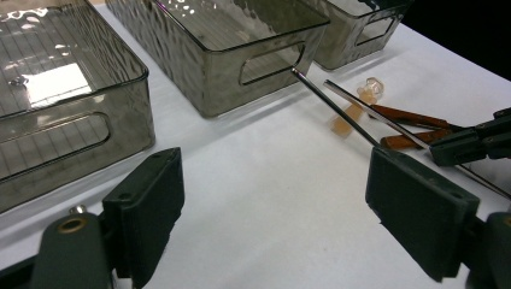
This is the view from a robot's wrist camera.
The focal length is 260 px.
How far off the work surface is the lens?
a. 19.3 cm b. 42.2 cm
a

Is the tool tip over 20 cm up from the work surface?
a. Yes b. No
b

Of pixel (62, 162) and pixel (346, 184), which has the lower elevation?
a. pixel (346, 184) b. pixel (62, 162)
a

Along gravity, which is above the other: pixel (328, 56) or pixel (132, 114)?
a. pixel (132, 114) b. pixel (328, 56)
a

